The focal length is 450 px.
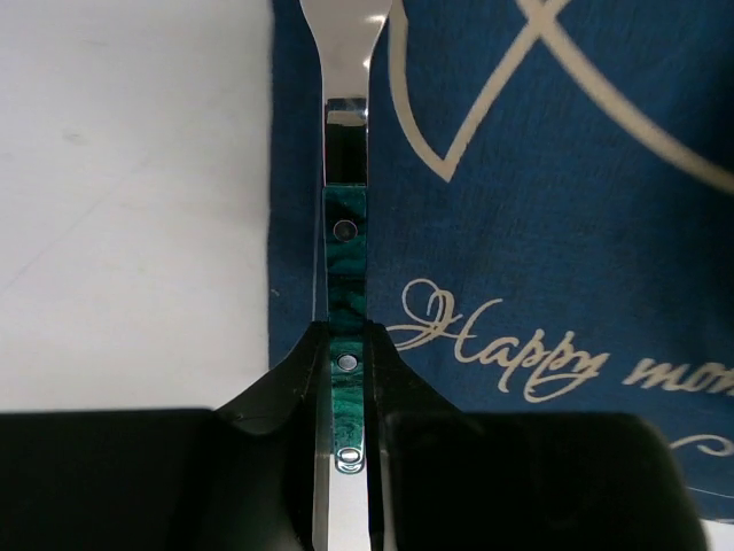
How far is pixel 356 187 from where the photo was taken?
117 mm

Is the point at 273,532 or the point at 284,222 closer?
the point at 273,532

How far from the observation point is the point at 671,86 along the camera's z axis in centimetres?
11.8

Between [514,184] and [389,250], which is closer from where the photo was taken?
[514,184]

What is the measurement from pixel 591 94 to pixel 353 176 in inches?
2.74

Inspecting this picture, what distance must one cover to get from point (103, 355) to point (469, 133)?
197mm

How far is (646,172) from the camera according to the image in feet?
0.430

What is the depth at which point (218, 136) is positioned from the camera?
0.486 feet

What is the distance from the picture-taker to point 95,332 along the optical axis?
0.209 metres

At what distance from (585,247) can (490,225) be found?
3.2 centimetres

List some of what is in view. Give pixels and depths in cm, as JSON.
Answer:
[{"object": "steel utensil", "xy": [346, 230], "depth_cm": 12.1}]

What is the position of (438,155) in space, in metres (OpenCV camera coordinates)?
(0.021, -0.039, 0.138)

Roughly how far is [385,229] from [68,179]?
121 mm

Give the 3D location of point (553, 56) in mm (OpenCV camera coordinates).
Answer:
(49, -60, 118)

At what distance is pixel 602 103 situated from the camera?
12.3cm

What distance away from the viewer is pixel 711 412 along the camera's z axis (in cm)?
17.7

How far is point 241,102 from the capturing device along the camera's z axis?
14.1 cm

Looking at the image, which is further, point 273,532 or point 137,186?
point 137,186
